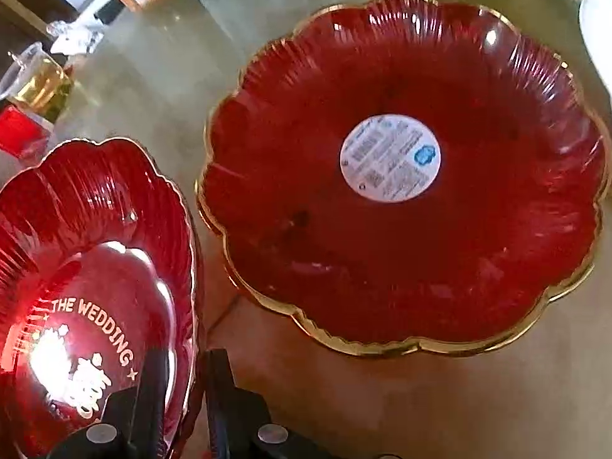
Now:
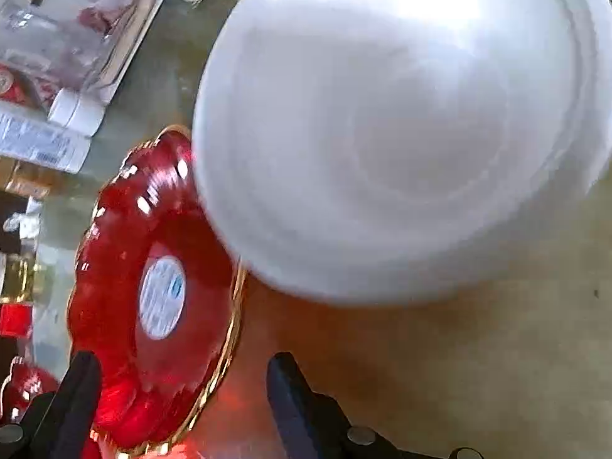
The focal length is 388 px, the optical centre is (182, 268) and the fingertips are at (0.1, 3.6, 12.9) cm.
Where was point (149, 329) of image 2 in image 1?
[359, 185]
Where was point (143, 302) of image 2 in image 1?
[350, 150]
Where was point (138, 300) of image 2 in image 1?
[338, 145]
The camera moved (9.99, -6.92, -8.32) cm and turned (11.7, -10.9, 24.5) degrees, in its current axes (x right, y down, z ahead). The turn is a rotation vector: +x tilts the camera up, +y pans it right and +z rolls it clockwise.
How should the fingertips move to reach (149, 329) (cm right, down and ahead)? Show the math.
Match in image 1: (359, 185)
Lens distortion: large, but it has little effect on this depth
With the camera's turn undone = (359, 185) rotated by (-11.7, 10.9, -24.5) degrees = (406, 174)
Shift in x = 406 - 149 = 257 px
Pixels from centre = 406 - 182 = 224 px
Depth = (focal length * move right - pixels from centre * move ahead) / shift = (388 * 9.99 - 224 * (-8.32)) / 257 = (3876.12 - (-1863.68)) / 257 = 5739.8 / 257 = 22.3 cm
Right of the camera = (x - centre x) * depth / focal length = (149 - 182) * 22.3 / 388 = -1.9 cm
Down from the camera = (y - centre y) * depth / focal length = (329 - 268) * 22.3 / 388 = 3.5 cm
Offset = (right, down, depth) - fingertips = (-1.9, 3.5, 22.3) - (0.1, 3.6, 12.9) = (-2.0, -0.1, 9.4) cm
Between the fingers? no
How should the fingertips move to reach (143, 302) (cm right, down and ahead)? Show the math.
Match in image 1: (350, 150)
Lens distortion: large, but it has little effect on this depth
With the camera's turn undone = (350, 150) rotated by (-11.7, 10.9, -24.5) degrees = (378, 148)
Shift in x = 378 - 143 = 235 px
Pixels from centre = 378 - 182 = 196 px
Depth = (focal length * move right - pixels from centre * move ahead) / shift = (388 * 9.99 - 196 * (-8.32)) / 235 = (3876.12 - (-1630.72)) / 235 = 5506.84 / 235 = 23.4 cm
Right of the camera = (x - centre x) * depth / focal length = (143 - 182) * 23.4 / 388 = -2.4 cm
Down from the camera = (y - centre y) * depth / focal length = (302 - 268) * 23.4 / 388 = 2.1 cm
Offset = (right, down, depth) - fingertips = (-2.4, 2.1, 23.4) - (0.1, 3.6, 12.9) = (-2.5, -1.5, 10.5) cm
Between the fingers? no
